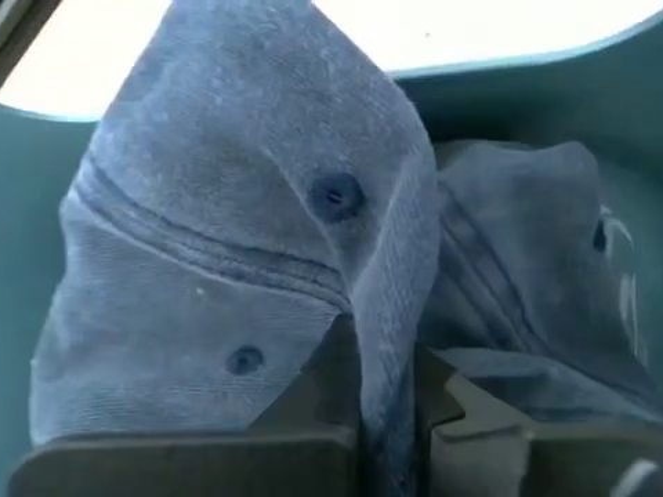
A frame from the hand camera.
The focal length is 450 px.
viewer distance to the spot at pixel (x=89, y=349) = 5 inches
the spot at pixel (x=434, y=119) distance from lens = 5 inches
sensor-to-spot at pixel (x=6, y=152) distance = 6 inches
depth of the spot at pixel (x=468, y=316) = 4 inches
spatial distance the spot at pixel (x=485, y=156) to the spot at pixel (x=6, y=152) = 6 inches
estimated depth of the spot at pixel (x=426, y=234) = 3 inches
the spot at pixel (x=203, y=177) depth (from camera) = 4 inches
